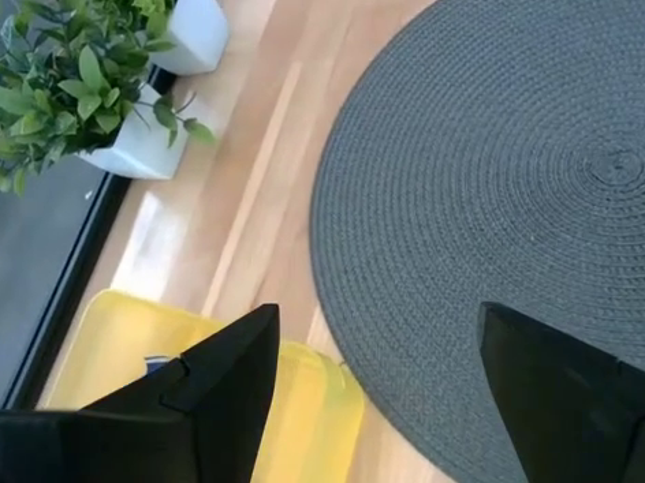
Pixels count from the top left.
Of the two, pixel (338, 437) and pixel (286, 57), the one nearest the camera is pixel (338, 437).
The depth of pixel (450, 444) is 22.3 centimetres.
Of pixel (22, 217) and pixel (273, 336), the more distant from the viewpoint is pixel (22, 217).
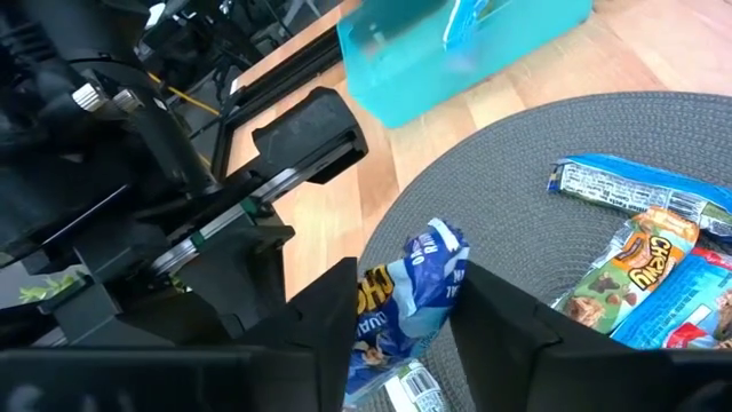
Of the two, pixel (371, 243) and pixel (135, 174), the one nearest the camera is pixel (135, 174).
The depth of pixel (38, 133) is 11.2 centimetres.
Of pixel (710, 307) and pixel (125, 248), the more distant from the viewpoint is pixel (710, 307).
